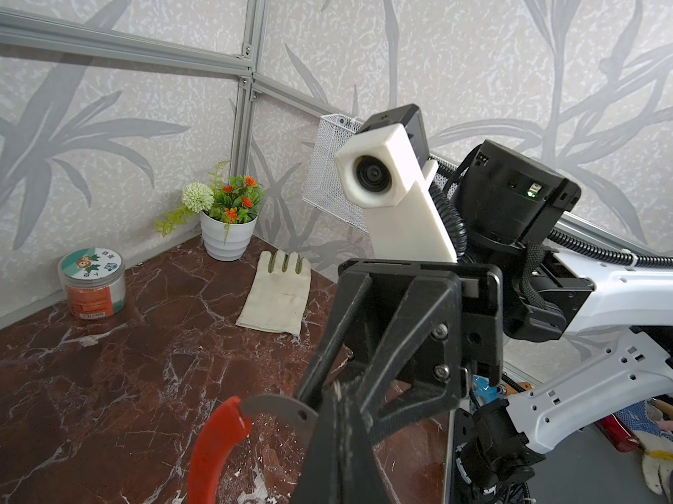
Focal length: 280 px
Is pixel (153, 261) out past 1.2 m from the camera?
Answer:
no
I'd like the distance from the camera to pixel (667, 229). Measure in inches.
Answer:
about 20.0 in
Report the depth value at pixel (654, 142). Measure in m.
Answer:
about 0.472 m
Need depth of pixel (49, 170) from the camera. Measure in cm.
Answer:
about 44.7 cm
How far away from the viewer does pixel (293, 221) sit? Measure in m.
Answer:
about 0.827 m
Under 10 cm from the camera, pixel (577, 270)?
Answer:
no
